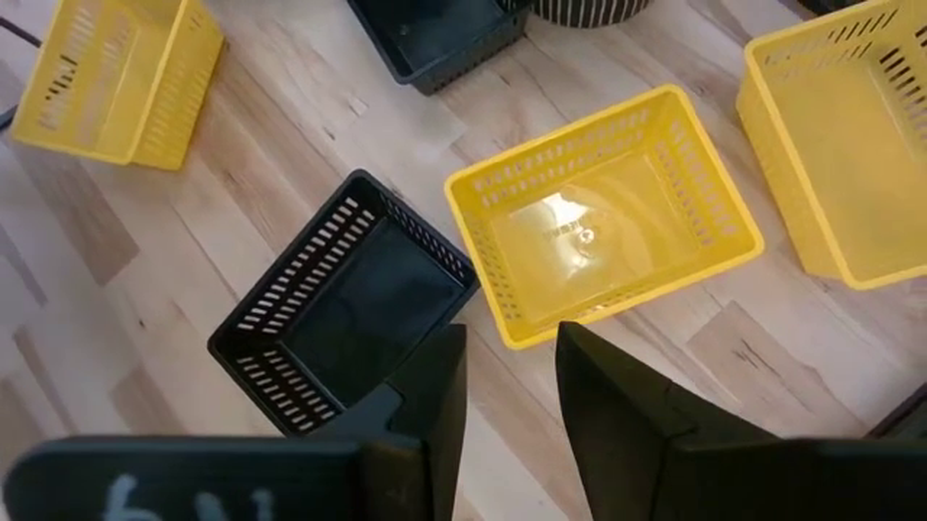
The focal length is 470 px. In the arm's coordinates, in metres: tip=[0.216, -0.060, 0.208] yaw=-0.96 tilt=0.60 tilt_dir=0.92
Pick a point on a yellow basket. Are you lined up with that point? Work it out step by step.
Yellow basket: at (601, 238)
Going straight down, the gripper lands at: (551, 359)
Gap right in the image ≈ 0.037 m
Gap up in the image ≈ 0.083 m
Image right, in the arm's axes = (cos(yaw), sin(yaw)) = (cos(-0.96), sin(-0.96)) = (0.574, -0.819)
Image up, in the arm's axes = (-sin(yaw), cos(yaw)) = (0.819, 0.574)
Move = gap right × image right + gap up × image up = 0.037 × (0.574, -0.819) + 0.083 × (0.819, 0.574) = (0.089, 0.017) m
Target = tip + move = (0.216, -0.060) + (0.089, 0.017) = (0.305, -0.043) m
Length of the move = √(0.089² + 0.017²) = 0.091 m
Lined up (within 0.02 m)? 0.091 ≥ 0.02, so no
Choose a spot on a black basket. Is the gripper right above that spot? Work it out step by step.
Black basket: at (348, 313)
Going straight down, the gripper lands at: (551, 359)
Gap right in the image ≈ -0.147 m
Gap up in the image ≈ 0.033 m
Image right, in the arm's axes = (cos(yaw), sin(yaw)) = (cos(-0.96), sin(-0.96)) = (0.574, -0.819)
Image up, in the arm's axes = (-sin(yaw), cos(yaw)) = (0.819, 0.574)
Move = gap right × image right + gap up × image up = -0.147 × (0.574, -0.819) + 0.033 × (0.819, 0.574) = (-0.057, 0.139) m
Target = tip + move = (0.216, -0.060) + (-0.057, 0.139) = (0.159, 0.079) m
Length of the move = √((-0.057)² + 0.139²) = 0.150 m
Lined up (within 0.02 m)? 0.150 ≥ 0.02, so no
